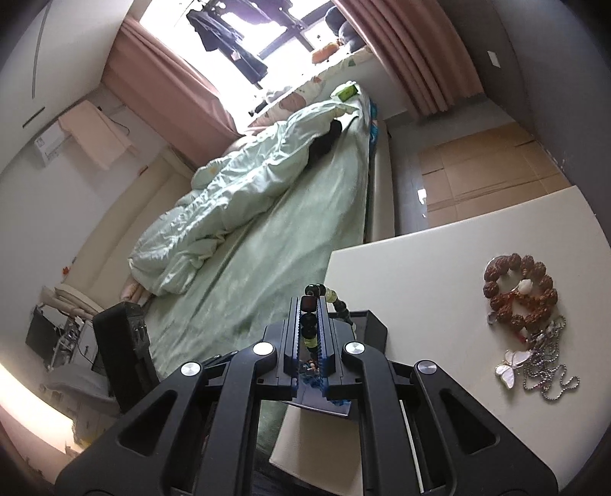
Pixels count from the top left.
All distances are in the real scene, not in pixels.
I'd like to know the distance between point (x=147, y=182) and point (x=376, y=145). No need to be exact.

2.2 m

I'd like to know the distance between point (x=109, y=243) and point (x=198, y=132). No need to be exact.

1.3 m

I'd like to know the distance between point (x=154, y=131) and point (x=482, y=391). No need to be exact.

3.1 m

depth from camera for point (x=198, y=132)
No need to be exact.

1.8 m

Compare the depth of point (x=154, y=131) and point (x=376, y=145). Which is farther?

point (x=154, y=131)

